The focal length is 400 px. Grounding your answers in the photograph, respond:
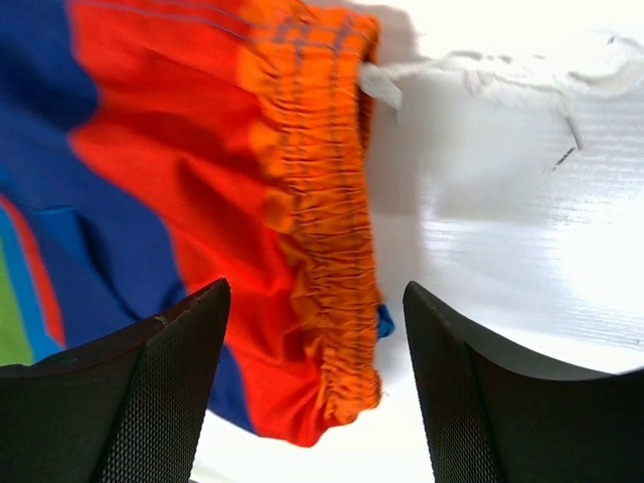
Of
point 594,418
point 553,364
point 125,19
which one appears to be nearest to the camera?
point 594,418

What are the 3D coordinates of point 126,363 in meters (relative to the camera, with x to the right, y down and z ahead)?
(-0.041, 0.025, 0.078)

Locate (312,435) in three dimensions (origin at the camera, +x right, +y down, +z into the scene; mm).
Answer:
(-9, 94, 189)

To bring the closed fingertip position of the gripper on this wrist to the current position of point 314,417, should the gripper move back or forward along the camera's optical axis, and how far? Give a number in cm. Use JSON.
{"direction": "forward", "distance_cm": 3.4}

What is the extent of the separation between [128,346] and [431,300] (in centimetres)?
8.4

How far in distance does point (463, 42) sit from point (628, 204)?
0.272 ft

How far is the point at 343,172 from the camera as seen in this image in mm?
130

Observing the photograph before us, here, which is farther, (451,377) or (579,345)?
(579,345)

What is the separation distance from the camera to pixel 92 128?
0.513 feet

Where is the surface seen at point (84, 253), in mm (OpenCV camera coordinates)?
(-127, 7, 202)

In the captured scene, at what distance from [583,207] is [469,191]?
41mm

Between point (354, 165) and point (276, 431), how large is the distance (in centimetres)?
14.2

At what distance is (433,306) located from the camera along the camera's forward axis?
4.58 inches

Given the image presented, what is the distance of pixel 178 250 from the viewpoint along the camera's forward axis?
18.2cm

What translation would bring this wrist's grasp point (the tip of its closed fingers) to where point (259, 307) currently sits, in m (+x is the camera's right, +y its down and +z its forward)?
(-0.026, 0.011, 0.026)

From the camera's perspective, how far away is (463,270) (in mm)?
177

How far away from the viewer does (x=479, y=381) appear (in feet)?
0.247

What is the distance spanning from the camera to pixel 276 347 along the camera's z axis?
0.177m

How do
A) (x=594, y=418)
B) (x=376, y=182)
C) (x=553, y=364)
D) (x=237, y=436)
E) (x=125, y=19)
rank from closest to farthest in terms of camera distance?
(x=594, y=418)
(x=553, y=364)
(x=125, y=19)
(x=376, y=182)
(x=237, y=436)

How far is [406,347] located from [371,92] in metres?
0.131

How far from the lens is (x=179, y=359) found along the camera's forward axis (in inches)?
4.08

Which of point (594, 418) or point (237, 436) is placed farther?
point (237, 436)

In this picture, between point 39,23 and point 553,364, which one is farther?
point 39,23

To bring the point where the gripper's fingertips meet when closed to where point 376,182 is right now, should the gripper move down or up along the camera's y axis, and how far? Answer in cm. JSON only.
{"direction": "up", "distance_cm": 4.3}

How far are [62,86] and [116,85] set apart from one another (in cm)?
2.6

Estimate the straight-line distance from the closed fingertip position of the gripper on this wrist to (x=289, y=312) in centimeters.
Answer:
2.6

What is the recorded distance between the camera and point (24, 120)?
0.162 metres
